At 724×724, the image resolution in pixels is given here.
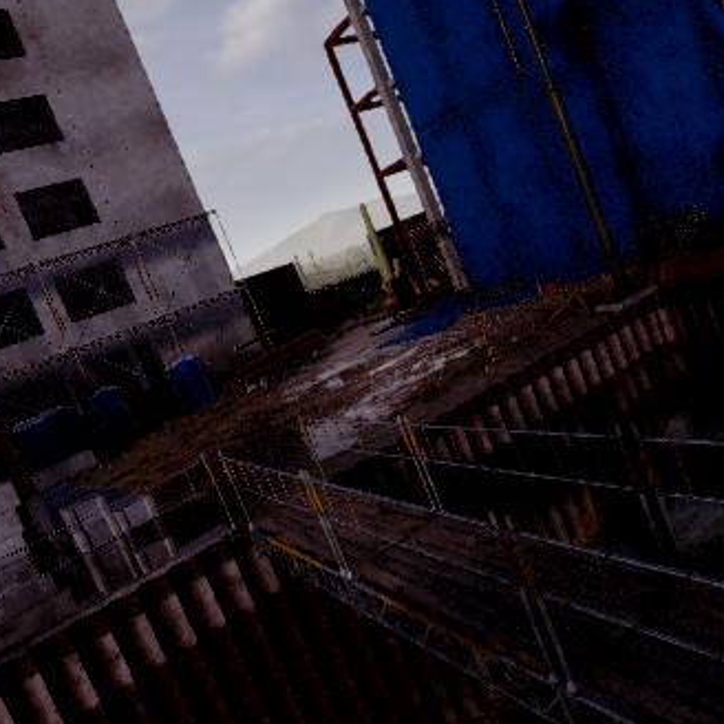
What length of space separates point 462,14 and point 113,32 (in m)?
17.9

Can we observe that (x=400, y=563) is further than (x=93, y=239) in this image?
No

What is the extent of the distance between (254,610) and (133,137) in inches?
1133

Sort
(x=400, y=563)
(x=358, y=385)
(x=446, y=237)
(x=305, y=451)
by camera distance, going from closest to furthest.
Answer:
(x=400, y=563) < (x=305, y=451) < (x=358, y=385) < (x=446, y=237)

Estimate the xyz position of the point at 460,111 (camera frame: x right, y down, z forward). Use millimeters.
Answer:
(4325, -10898, 29595)

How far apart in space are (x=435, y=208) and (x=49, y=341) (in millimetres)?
19560

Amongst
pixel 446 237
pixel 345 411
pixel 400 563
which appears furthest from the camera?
pixel 446 237

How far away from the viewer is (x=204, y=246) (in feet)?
120

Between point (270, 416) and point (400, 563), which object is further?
point (270, 416)

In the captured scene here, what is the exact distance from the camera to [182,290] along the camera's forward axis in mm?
36106

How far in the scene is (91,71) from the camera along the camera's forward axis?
34739 millimetres

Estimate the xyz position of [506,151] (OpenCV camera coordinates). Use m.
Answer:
(6.05, -8.77, 28.14)

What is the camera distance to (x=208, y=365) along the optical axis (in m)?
36.5

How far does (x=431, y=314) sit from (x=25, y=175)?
19.2 meters

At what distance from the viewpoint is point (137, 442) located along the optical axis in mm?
29885

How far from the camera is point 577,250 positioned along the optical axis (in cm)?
2702

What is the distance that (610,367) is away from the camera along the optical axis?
16366 mm

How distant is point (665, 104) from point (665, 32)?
2.21 m

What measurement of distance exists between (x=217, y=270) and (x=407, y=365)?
17.9m

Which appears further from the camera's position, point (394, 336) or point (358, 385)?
point (394, 336)

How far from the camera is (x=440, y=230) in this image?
1488 inches

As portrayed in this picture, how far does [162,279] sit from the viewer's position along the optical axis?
117 feet

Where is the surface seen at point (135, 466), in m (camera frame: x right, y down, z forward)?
(-7.02, 3.25, 24.24)
